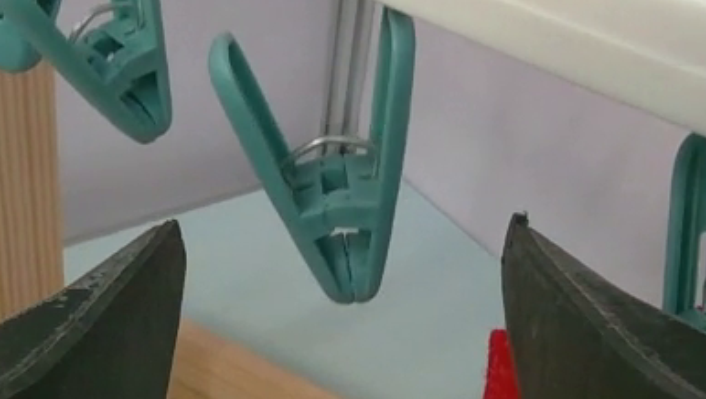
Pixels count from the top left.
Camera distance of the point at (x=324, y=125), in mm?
It's 858mm away.
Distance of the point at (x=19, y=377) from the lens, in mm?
Somewhere near 80mm.
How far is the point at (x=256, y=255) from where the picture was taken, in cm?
Close to 69.5cm.
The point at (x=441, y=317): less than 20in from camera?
No.
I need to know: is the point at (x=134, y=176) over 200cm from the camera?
No.
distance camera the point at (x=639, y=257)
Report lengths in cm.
Looks like 59.3cm.
